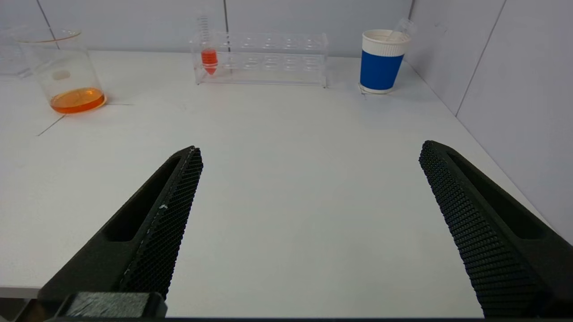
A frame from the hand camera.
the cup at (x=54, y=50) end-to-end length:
5.3 inches
